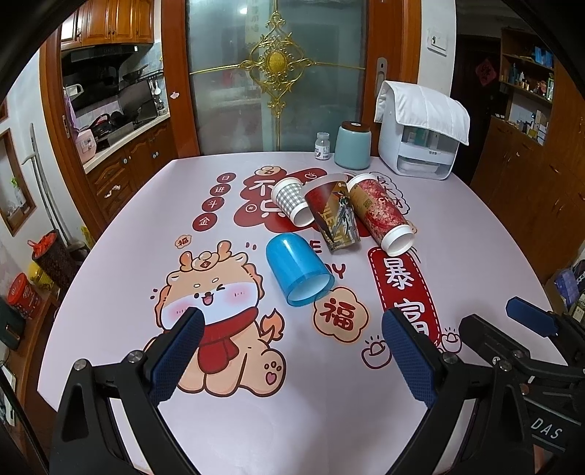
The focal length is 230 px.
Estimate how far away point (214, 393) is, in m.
0.224
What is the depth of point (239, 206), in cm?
49.8
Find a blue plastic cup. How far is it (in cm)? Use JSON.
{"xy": [297, 269], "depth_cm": 29.6}
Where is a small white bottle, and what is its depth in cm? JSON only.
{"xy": [323, 146], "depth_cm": 66.1}
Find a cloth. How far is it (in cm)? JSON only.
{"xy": [425, 107], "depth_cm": 45.8}
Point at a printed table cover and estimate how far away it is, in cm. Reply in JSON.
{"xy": [475, 256], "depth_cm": 38.9}
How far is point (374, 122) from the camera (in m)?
0.661
